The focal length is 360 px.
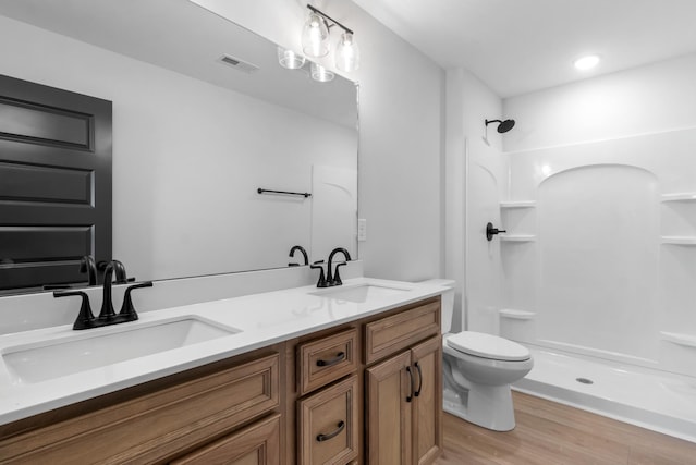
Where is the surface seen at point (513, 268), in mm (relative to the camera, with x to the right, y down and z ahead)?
(1632, 354, 3518)

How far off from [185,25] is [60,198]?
31.2 inches

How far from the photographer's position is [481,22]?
2.27m

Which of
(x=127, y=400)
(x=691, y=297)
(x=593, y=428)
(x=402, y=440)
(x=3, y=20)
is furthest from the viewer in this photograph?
(x=691, y=297)

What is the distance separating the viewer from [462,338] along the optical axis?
92.9 inches

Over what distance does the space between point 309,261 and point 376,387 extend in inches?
28.1

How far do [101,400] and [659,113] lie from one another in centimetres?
383

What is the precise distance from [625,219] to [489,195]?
107cm

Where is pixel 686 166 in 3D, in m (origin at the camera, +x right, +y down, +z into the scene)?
(2.52, -0.49, 2.65)

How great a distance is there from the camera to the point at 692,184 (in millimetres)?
2632

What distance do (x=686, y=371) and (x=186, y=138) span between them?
364 cm

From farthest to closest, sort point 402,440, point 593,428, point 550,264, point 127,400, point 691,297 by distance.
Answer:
1. point 550,264
2. point 691,297
3. point 593,428
4. point 402,440
5. point 127,400

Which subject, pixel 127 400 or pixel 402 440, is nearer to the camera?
pixel 127 400

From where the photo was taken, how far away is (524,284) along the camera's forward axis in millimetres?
3464

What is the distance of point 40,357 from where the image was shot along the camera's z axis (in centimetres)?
90

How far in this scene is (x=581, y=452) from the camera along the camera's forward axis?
76.8 inches

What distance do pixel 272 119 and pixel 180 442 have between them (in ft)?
4.37

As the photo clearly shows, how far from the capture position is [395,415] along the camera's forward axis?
143 cm

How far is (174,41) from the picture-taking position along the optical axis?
1.34 metres

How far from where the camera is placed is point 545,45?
254cm

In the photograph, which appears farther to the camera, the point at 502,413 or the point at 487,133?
the point at 487,133

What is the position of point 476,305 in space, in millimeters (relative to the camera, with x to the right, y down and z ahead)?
(1081, 613, 3000)

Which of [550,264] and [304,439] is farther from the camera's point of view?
[550,264]
